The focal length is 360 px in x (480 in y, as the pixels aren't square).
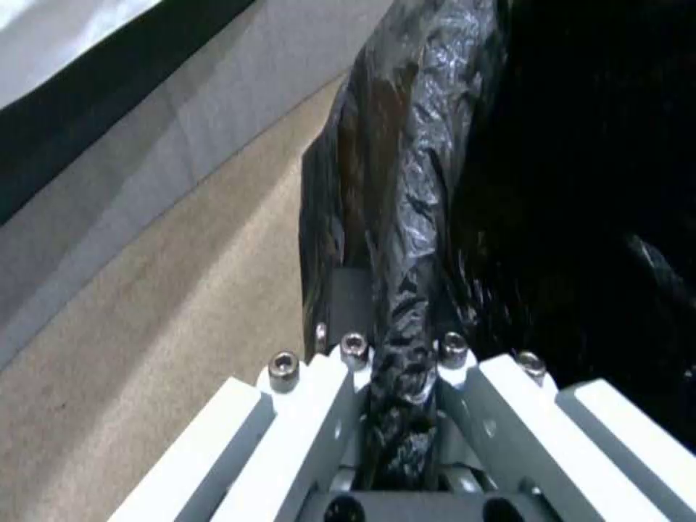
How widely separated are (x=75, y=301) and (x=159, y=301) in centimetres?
11.6

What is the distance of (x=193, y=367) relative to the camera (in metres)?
0.451

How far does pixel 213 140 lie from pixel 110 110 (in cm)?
21.1

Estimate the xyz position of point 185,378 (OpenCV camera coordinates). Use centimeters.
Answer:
(-20.5, 11.3, 44.4)

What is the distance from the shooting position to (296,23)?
56.2cm

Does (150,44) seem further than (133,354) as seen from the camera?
No

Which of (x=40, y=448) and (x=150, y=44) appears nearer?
(x=150, y=44)

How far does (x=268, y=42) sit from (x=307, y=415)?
1.814 feet

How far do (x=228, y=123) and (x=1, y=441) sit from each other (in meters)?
0.415

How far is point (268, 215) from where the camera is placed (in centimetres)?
55.7

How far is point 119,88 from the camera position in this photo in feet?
1.122

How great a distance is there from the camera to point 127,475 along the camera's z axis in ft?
1.298

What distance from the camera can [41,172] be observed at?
1.019 ft

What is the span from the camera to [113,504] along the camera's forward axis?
1.270 ft

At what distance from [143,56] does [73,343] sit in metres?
0.305

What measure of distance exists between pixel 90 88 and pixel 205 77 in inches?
7.57

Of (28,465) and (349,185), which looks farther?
(28,465)

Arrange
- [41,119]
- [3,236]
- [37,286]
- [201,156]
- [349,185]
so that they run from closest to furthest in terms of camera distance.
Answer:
[349,185] < [41,119] < [3,236] < [37,286] < [201,156]

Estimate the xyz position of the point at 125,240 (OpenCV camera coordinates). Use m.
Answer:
(-0.326, -0.021, 0.513)

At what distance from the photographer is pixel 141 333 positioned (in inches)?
18.44

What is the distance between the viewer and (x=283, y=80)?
59.9cm

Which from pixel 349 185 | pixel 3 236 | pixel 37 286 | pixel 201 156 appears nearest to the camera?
pixel 349 185

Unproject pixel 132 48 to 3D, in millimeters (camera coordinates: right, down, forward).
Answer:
(-203, -149, 328)
